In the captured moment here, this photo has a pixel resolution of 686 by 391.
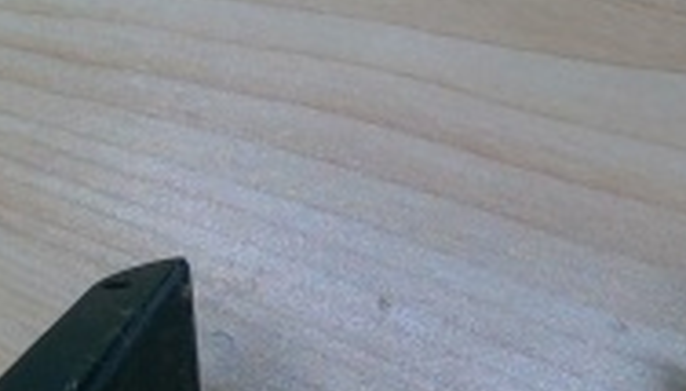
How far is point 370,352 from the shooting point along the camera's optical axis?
10.8 cm

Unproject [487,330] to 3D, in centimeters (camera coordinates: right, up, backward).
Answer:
(2.0, -1.9, -10.8)

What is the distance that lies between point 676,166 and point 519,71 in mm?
30

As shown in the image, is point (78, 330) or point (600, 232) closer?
point (78, 330)

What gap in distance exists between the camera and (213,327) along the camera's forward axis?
0.111 meters

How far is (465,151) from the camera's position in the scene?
12.6cm

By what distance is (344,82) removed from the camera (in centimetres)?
13.5

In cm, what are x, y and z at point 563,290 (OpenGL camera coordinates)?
(3.2, -1.4, -11.1)

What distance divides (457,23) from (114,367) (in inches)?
3.76

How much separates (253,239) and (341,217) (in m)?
0.013

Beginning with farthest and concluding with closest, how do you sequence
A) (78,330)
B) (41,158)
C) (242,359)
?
(41,158), (242,359), (78,330)

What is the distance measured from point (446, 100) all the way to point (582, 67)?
0.024 metres

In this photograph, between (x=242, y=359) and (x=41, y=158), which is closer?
(x=242, y=359)

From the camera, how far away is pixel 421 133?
128 mm

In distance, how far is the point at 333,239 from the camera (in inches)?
4.65

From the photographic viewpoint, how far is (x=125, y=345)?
0.069 m

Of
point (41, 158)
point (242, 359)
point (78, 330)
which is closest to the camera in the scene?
point (78, 330)

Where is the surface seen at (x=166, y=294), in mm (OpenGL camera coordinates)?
(-18, -10, -81)

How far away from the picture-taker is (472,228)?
0.118m

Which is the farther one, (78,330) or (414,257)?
(414,257)

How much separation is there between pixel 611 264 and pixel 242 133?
6.1 centimetres

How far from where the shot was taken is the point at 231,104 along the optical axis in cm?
13.4

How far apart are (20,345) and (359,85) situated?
6.5cm
